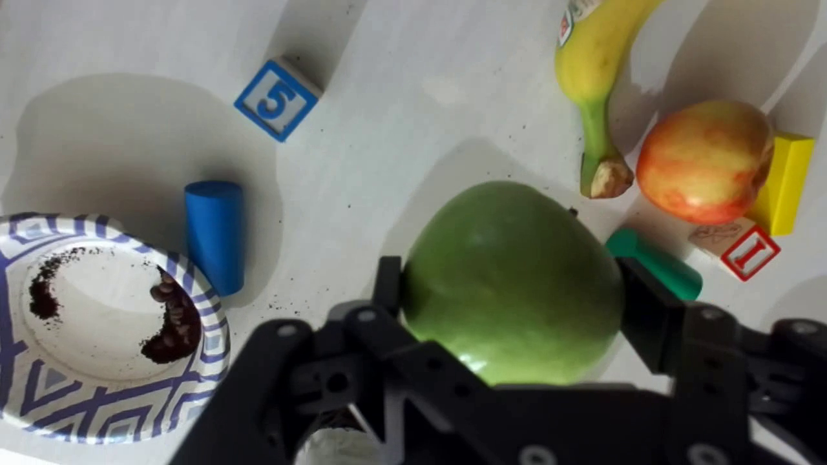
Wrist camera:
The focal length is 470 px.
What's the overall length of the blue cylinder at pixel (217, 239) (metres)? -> The length of the blue cylinder at pixel (217, 239) is about 0.064 m.
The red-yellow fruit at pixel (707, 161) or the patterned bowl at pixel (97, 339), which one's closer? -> In this photo, of the patterned bowl at pixel (97, 339) and the red-yellow fruit at pixel (707, 161), the one closer to the camera is the red-yellow fruit.
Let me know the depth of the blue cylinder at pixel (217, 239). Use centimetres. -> The blue cylinder at pixel (217, 239) has a depth from the camera of 25.7 cm.
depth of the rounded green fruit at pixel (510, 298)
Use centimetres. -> The rounded green fruit at pixel (510, 298) sits 13.7 cm from the camera.
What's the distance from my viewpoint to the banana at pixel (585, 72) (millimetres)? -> From the viewpoint of this photo, the banana at pixel (585, 72) is 239 mm away.
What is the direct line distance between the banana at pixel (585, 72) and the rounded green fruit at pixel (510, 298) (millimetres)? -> The distance of the banana at pixel (585, 72) from the rounded green fruit at pixel (510, 298) is about 155 mm.
